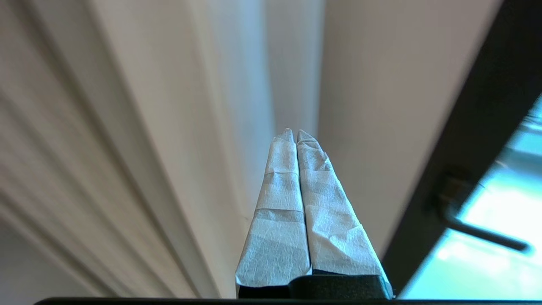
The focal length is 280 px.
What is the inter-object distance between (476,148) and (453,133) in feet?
0.145

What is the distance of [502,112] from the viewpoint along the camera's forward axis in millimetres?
355

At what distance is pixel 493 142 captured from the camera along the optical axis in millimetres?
384

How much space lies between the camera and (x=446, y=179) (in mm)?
453

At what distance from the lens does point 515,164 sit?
5.936ft

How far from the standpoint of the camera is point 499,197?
5.520ft

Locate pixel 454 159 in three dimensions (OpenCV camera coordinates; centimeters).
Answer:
(27.6, 0.0, 42.2)

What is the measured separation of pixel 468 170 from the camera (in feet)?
1.408

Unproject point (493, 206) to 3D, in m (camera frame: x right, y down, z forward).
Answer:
(1.312, 0.282, 1.644)

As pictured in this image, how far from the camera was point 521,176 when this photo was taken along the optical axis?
69.68 inches

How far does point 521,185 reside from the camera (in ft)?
5.665

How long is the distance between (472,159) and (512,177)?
1.838 metres

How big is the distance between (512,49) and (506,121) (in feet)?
0.324

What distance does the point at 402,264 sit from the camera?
25.91 inches

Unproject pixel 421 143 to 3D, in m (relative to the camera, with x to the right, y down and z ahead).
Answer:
(0.226, -0.024, 0.424)
